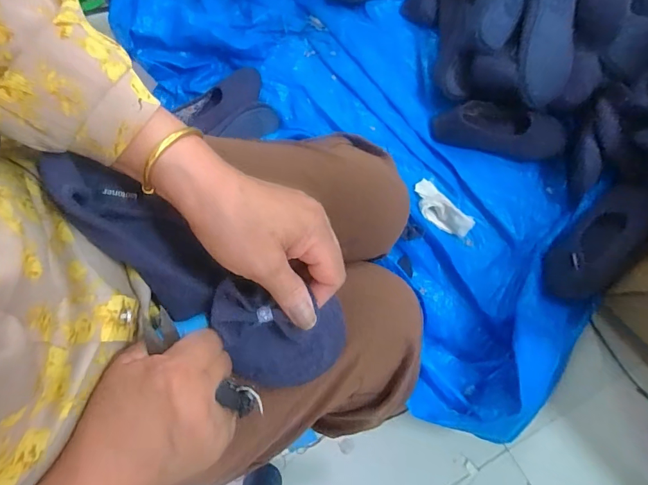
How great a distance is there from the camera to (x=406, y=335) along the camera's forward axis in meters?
0.357

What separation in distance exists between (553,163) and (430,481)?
25.45 inches

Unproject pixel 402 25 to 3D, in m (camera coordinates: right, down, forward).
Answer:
(0.173, -0.490, 0.918)

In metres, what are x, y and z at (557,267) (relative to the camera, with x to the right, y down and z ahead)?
(0.432, 0.044, 0.822)

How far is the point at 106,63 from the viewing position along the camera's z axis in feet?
0.711

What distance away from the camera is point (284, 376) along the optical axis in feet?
0.978

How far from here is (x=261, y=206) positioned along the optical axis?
0.243 meters

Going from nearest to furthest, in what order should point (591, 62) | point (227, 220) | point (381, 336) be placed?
point (227, 220) → point (381, 336) → point (591, 62)

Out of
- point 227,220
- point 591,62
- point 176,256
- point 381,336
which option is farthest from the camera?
point 591,62

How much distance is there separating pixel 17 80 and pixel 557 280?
86.6cm

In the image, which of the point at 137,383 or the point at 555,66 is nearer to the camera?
the point at 137,383

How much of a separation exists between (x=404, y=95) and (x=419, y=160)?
150 mm

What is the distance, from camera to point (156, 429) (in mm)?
237

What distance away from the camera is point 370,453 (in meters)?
0.767

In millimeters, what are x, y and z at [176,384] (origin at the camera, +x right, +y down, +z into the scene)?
(-87, 83, 235)

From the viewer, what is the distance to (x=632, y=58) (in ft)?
2.426

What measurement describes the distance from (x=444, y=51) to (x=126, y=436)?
0.887 meters

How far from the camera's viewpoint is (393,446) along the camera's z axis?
0.774 meters

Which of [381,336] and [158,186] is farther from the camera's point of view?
[381,336]

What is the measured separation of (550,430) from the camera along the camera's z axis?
0.795 metres

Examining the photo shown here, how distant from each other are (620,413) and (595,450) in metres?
0.080

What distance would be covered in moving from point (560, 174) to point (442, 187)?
0.233 meters
